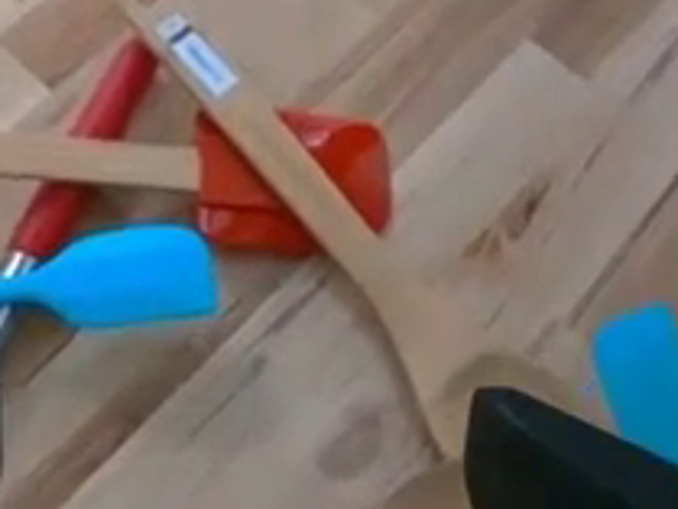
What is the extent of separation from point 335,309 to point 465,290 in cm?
5.6

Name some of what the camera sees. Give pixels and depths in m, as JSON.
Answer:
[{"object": "wooden spatula", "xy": [416, 319], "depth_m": 0.433}]

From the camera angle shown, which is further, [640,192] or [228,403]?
[640,192]

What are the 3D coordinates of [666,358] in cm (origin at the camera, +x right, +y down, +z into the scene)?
(12.2, 4.0, 43.4)

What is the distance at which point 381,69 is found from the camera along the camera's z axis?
1.603 ft

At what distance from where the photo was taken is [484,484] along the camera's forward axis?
0.104 metres

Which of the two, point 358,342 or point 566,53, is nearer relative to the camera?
point 358,342

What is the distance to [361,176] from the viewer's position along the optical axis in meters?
0.454

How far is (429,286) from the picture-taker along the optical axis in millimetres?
445

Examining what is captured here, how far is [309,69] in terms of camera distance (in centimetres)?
48.1

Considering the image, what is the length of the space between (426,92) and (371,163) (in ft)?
0.173

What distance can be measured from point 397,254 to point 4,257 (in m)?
0.164

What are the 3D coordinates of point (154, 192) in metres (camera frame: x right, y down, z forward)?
(-0.079, -0.026, 0.442)

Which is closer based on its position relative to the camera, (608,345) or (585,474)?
(585,474)

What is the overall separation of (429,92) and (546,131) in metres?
0.054

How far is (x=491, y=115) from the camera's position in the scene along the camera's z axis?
49.1 centimetres

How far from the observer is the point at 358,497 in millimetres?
415

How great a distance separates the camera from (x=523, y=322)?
0.457 m
